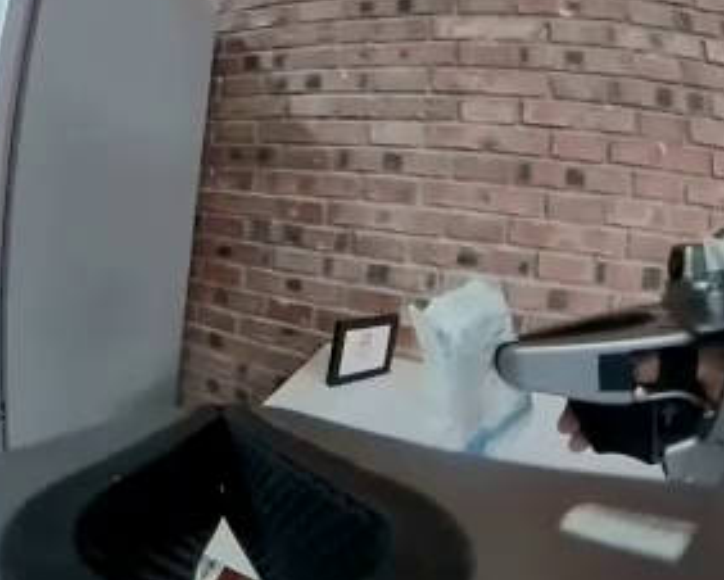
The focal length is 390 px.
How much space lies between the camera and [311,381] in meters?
0.665

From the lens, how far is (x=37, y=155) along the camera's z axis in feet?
1.173

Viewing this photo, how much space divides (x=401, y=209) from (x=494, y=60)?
365 millimetres

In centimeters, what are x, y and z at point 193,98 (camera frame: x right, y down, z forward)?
(-34.4, -41.4, 70.8)

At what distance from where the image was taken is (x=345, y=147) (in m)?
0.808

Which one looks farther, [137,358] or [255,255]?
[255,255]

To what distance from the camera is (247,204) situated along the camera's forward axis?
860 millimetres

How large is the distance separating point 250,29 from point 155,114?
39.3cm

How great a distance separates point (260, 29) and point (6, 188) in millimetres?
723

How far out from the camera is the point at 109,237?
0.540m

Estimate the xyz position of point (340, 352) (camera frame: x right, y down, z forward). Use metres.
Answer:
(-0.034, 0.103, 0.651)

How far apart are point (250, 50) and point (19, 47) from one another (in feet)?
2.015

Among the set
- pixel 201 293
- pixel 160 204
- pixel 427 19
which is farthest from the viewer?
pixel 201 293

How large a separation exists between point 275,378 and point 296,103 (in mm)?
649

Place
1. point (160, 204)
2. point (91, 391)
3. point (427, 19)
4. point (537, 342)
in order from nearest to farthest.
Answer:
point (537, 342)
point (91, 391)
point (160, 204)
point (427, 19)

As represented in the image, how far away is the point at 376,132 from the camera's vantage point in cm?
79.5

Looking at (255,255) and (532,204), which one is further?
(255,255)

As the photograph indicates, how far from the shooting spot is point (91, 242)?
499 millimetres

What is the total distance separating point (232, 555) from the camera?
1.171ft

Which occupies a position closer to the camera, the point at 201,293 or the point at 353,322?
the point at 353,322

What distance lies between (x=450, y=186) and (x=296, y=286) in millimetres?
392

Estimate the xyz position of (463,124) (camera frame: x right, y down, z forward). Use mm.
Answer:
(220, -325, 770)

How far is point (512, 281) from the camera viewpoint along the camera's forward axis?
80.7cm
